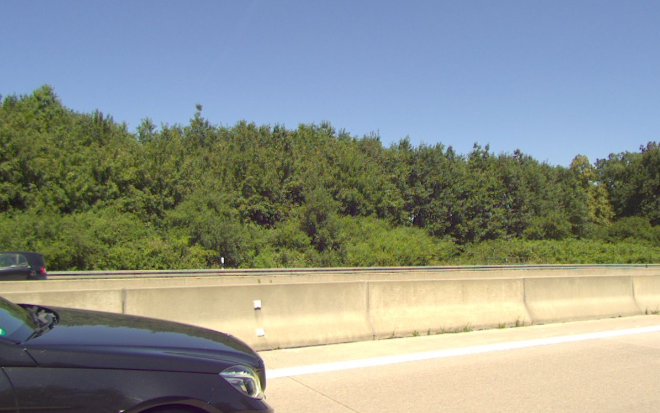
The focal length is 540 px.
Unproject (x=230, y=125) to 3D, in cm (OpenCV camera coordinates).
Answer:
(-1145, -885, 6258)

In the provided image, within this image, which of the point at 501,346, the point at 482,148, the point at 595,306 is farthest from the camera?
the point at 482,148

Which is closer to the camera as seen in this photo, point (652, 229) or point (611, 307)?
point (611, 307)

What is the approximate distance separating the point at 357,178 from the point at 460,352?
37.4 metres

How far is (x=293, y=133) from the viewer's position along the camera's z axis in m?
56.2

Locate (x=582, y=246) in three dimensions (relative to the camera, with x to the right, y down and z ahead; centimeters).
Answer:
(2216, 340, 4781)

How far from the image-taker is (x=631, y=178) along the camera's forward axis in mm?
75880

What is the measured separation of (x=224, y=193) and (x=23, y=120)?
1333 centimetres

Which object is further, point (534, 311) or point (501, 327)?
point (534, 311)

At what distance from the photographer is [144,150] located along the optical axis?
3724 centimetres

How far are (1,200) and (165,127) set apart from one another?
76.6 ft

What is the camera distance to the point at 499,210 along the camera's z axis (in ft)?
228

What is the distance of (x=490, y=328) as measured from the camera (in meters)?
8.90

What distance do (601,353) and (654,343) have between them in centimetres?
129

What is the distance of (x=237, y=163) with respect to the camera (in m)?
39.8

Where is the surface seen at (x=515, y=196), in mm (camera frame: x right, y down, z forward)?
(24783, -1271, 73352)

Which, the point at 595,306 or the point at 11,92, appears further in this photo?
the point at 11,92

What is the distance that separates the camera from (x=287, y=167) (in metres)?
42.5

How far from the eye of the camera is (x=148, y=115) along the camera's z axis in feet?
182

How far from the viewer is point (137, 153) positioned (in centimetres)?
3649

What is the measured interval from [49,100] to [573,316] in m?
46.1

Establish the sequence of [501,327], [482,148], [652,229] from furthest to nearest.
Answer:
[482,148], [652,229], [501,327]

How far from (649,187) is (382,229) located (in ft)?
172
